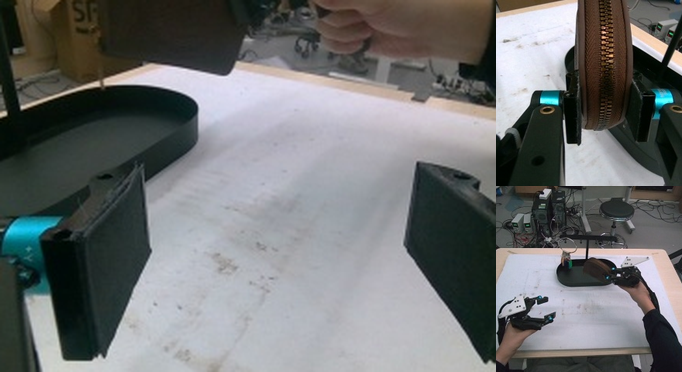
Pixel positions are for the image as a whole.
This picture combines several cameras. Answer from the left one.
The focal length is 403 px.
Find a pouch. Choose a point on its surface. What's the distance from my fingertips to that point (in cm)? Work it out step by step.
Where the fingertips would meet: at (276, 211), depth ≈ 11.4 cm
Pouch: at (169, 11), depth ≈ 25.7 cm
Ahead = object depth - fingertip depth = 25.7 - 11.4 = 14.3 cm
Right of the fingertips ≈ -5.7 cm
Down from the fingertips ≈ -11.8 cm
Total distance = √(ahead² + right² + down²) = √(14.3² + (-5.7)² + (-11.8)²) = 19.4 cm
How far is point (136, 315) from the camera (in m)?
0.223
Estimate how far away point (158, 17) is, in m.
0.255
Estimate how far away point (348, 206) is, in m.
0.325
